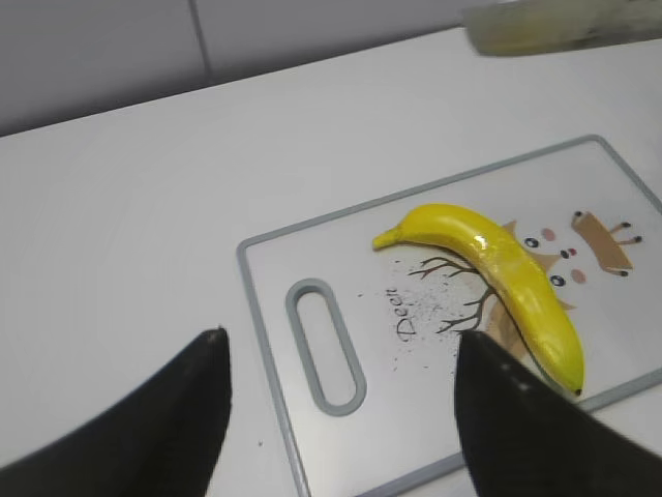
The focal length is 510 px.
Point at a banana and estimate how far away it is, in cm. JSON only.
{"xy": [442, 225], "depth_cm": 41.2}
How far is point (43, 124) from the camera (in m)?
0.564
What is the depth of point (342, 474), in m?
0.342
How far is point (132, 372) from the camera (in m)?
0.395
